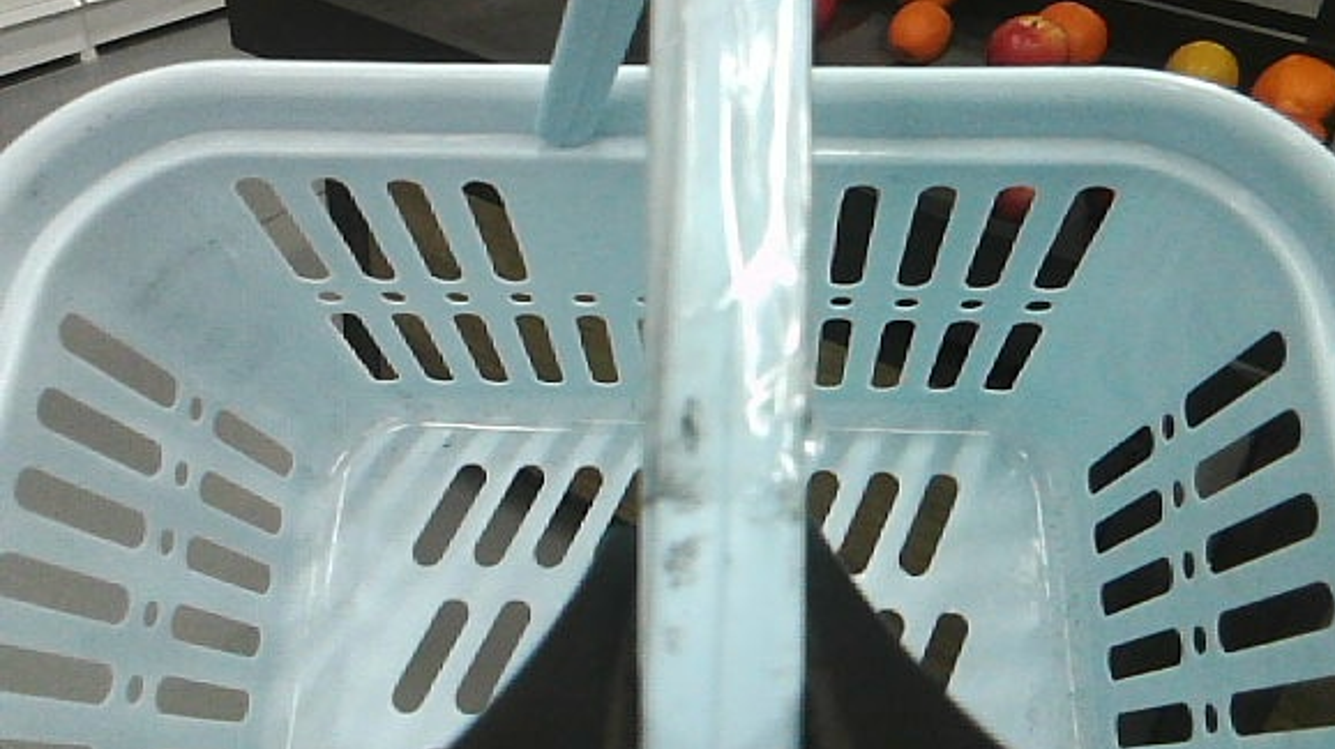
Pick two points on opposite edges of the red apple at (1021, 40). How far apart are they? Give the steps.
Actual size ≈ 8.5 cm
Endpoints: (990, 40), (1066, 40)
Size in pixels = 1066 − 990 = 76 px
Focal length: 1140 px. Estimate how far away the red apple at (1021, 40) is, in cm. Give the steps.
Distance from the camera = focal length × actual size / size in pixels = 1140 × 8.5 / 76 = 127.5 cm
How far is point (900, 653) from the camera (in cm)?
9.0
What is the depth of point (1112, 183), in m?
0.24
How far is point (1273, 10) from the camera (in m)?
1.51
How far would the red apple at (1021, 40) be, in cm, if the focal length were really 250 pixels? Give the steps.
Distance from the camera = focal length × actual size / size in pixels = 250 × 8.5 / 76 = 28.0 cm
